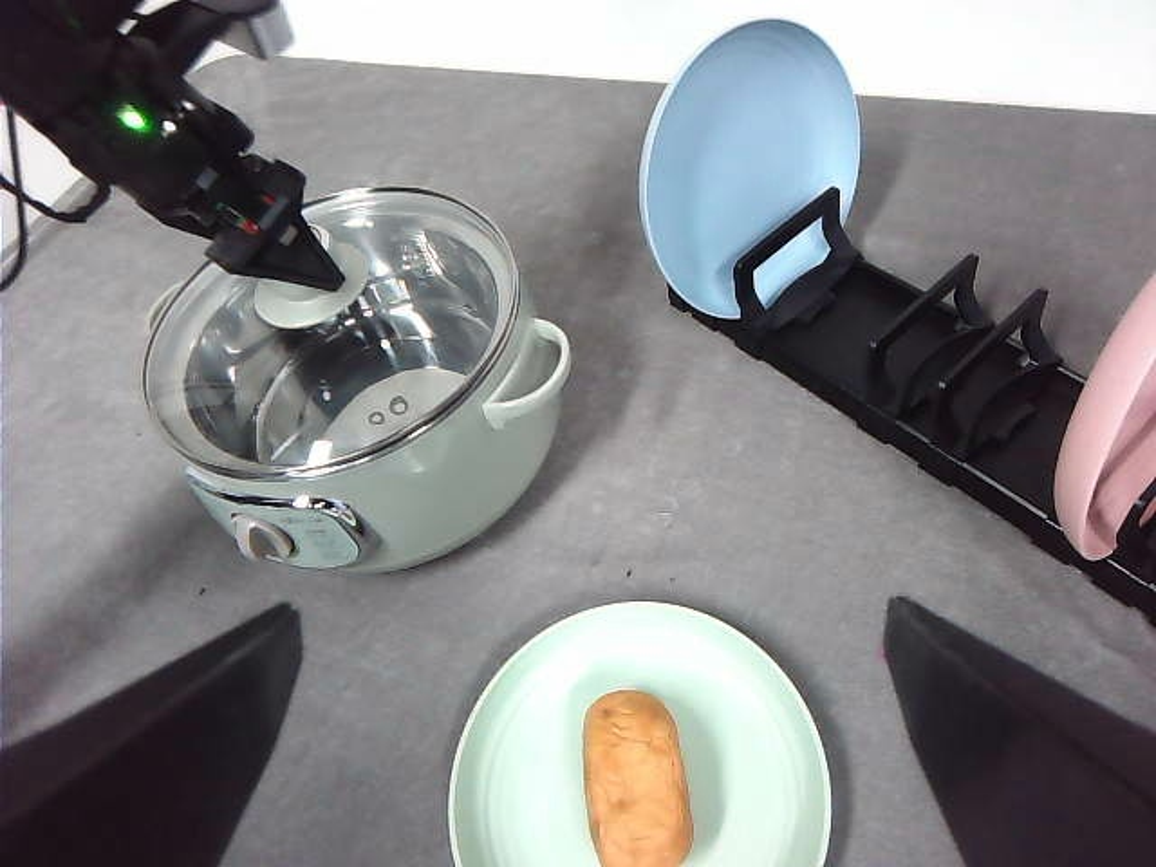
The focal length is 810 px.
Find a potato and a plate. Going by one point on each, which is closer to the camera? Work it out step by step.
Potato: pixel (636, 777), depth: about 40.1 cm
Plate: pixel (752, 134), depth: about 58.1 cm
Comparison: 40.1 < 58.1
Closer to the camera: potato
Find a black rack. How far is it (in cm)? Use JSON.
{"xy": [972, 374], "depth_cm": 53.9}
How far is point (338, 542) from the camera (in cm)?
47.7
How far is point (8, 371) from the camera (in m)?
0.74
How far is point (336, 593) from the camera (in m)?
0.55
